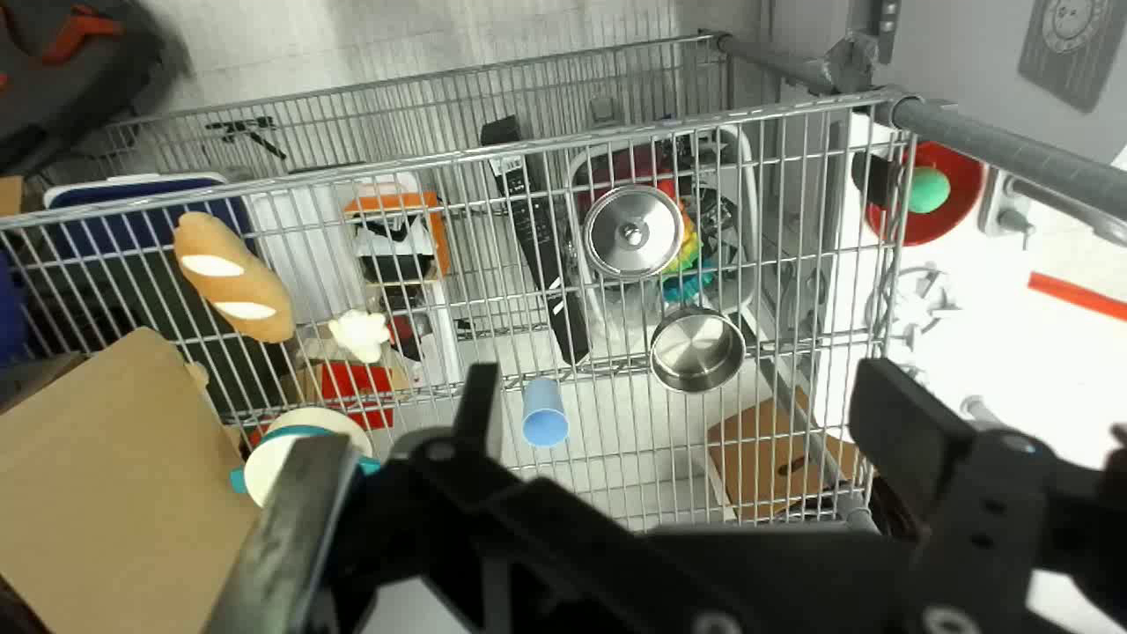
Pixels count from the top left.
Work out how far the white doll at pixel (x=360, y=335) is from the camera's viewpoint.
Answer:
The white doll at pixel (x=360, y=335) sits about 62.0 cm away.
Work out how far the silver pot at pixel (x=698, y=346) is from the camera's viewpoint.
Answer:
The silver pot at pixel (x=698, y=346) sits about 67.1 cm away.
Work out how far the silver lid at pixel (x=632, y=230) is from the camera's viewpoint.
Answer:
The silver lid at pixel (x=632, y=230) sits about 61.5 cm away.
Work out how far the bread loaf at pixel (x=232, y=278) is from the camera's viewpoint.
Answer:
The bread loaf at pixel (x=232, y=278) sits about 57.8 cm away.
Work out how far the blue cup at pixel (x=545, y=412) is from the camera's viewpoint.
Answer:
The blue cup at pixel (x=545, y=412) sits about 65.3 cm away.
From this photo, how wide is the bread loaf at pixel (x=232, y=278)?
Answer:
My estimate is 6.0 cm.
